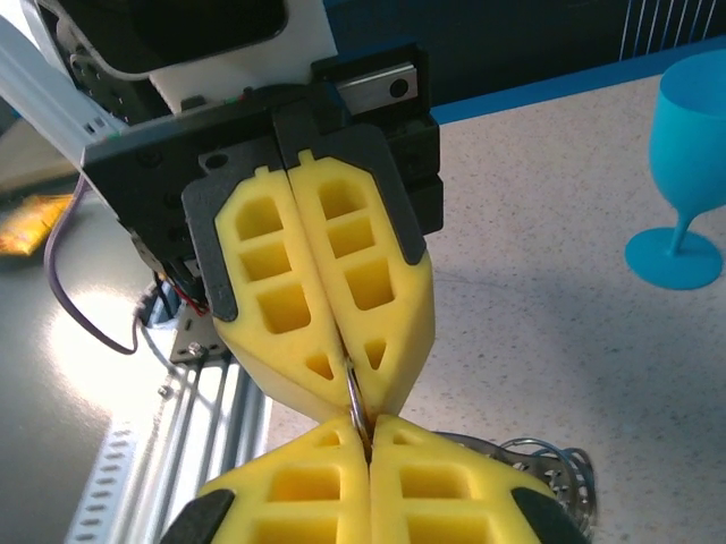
What's the distance from my viewpoint to the spot at pixel (374, 90)? 135 mm
Estimate how far from the lens the spot at pixel (293, 472) is. 72 mm
Estimate depth: the spot at pixel (167, 212). 131 mm
What depth would a depth sensor at the camera report for the spot at pixel (639, 331)? 359 mm
How far is the spot at pixel (708, 509) from the spot at pixel (92, 255)? 729 mm
Given the spot at pixel (708, 509) and the spot at pixel (92, 255), return the one closer to the camera. the spot at pixel (708, 509)
From the camera, how far is the spot at pixel (6, 297)? 620 mm
What's the straight distance from the spot at pixel (6, 297) over to the spot at pixel (639, 331)? 775 mm
